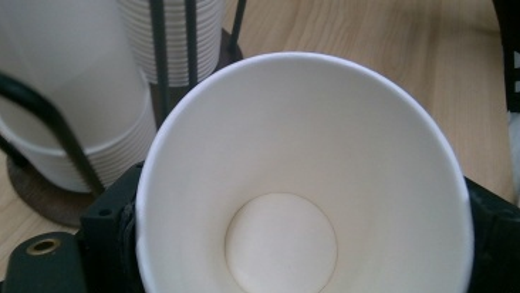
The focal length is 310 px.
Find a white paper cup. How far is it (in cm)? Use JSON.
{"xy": [306, 224], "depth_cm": 12.8}
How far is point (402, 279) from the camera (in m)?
0.078
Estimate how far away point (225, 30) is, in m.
0.278
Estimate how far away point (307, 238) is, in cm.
12.5
